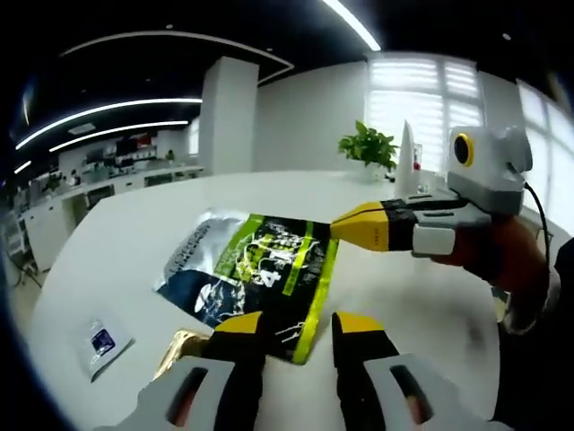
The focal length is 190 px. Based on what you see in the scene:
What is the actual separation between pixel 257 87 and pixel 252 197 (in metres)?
4.141

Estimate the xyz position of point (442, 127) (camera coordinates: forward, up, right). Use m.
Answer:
(1.562, 1.213, 1.797)

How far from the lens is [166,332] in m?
0.102

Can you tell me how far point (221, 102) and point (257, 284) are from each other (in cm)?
292.1

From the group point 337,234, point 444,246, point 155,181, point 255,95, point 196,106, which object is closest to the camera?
point 444,246

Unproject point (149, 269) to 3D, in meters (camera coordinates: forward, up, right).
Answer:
(0.167, -0.049, -0.169)

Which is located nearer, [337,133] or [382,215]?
[382,215]

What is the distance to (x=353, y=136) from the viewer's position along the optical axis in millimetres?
1029

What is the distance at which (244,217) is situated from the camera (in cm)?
18.6

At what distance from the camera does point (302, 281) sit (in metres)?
0.137

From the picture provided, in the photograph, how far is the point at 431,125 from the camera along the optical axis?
1.647 metres

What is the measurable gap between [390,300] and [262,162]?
12.635ft

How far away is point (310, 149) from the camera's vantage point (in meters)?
2.888

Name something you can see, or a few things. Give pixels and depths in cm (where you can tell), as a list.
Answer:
- white table (134, 243): 21.5 cm
- plant (368, 145): 94.7 cm
- white bottle (408, 162): 22.5 cm
- green-and-foil pouch (256, 274): 14.6 cm
- small white sachet (101, 342)

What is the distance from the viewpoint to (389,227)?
0.121 meters

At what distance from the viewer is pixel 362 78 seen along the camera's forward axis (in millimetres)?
1998

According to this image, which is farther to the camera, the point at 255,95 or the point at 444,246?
the point at 255,95

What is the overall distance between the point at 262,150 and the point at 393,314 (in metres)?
3.895
